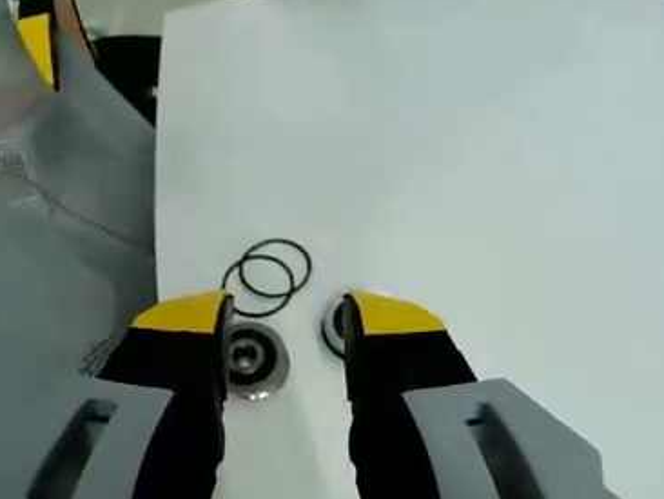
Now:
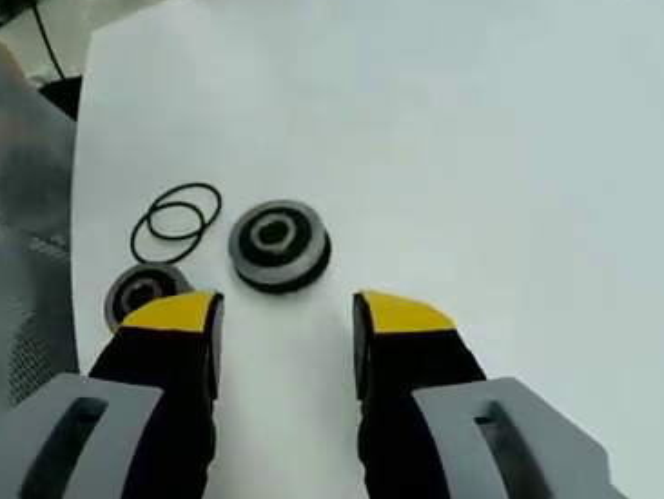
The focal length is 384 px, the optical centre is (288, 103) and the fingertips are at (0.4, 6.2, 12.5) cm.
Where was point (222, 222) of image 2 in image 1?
[312, 289]
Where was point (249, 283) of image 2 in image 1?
[333, 351]
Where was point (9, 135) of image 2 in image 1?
[88, 137]
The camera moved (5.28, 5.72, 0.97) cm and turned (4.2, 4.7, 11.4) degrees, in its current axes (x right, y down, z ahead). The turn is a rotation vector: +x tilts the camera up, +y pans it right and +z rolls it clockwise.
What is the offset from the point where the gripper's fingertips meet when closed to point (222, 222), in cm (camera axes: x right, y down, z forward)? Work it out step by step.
Same point in image 1: (312, 289)
Lens distortion: too large to triangulate
Depth by eye ≈ 19.0 cm
Right of the camera ≈ -3.4 cm
Down from the camera ≈ 6.1 cm
From the fingertips = (right, down, depth) − fingertips = (-3.4, 6.1, 19.0) − (0.4, 6.2, 12.5) = (-3.8, -0.1, 6.5) cm
If I closed now, would that point be between the fingertips? no
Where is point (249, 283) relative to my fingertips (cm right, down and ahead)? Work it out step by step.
Same point in image 1: (333, 351)
Lens distortion: too large to triangulate
Depth by eye ≈ 14.9 cm
Right of the camera ≈ -1.6 cm
Down from the camera ≈ 7.6 cm
From the fingertips = (right, down, depth) − fingertips = (-1.6, 7.6, 14.9) − (0.4, 6.2, 12.5) = (-2.0, 1.4, 2.4) cm
If I closed now, would that point be between the fingertips? no
